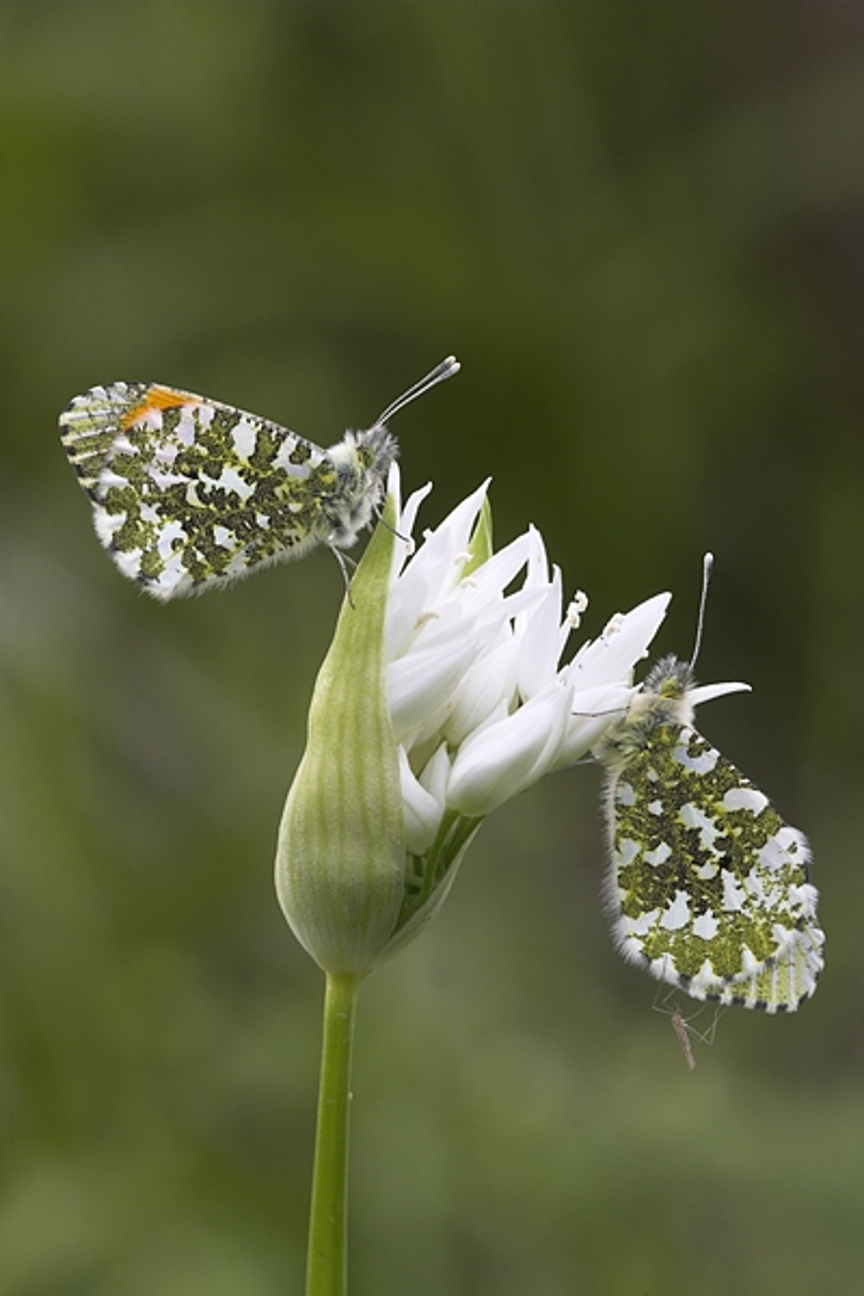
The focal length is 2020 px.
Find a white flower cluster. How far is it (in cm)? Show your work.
Position in the image: (493, 670)
Opposite edges: (480, 817), (484, 489)
Size in the image = √((484 − 480)² + (817 − 489)²) = 328 px
True size ≈ 2.2 cm
Distance = focal length × true size ÷ size in the image = 2020 × 2.2 ÷ 328 = 13.5 cm
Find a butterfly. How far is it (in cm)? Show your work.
Position in the image: (703, 858)
Opposite edges: (642, 685), (767, 1009)
Size in the image = √((767 − 642)² + (1009 − 685)²) = 347 px
True size ≈ 2.5 cm
Distance = focal length × true size ÷ size in the image = 2020 × 2.5 ÷ 347 = 14.6 cm
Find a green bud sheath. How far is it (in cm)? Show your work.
Position in the image: (346, 791)
Opposite edges: (333, 968), (389, 502)
Size in the image = √((389 − 333)² + (968 − 502)²) = 469 px
True size ≈ 2.9 cm
Distance = focal length × true size ÷ size in the image = 2020 × 2.9 ÷ 469 = 12.5 cm
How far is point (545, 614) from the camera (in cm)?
13.5
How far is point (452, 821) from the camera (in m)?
0.13
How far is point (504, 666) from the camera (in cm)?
13.5
